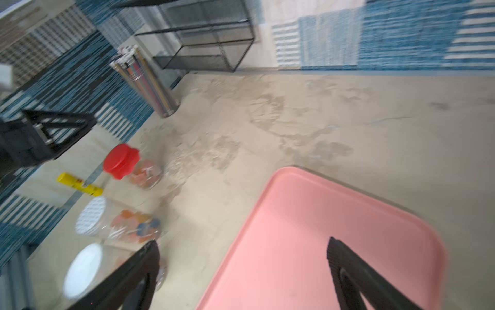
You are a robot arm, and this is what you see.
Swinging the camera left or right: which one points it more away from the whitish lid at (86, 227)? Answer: right
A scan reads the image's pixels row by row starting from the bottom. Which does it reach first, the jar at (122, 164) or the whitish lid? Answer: the whitish lid
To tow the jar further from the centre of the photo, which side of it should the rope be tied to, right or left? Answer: left
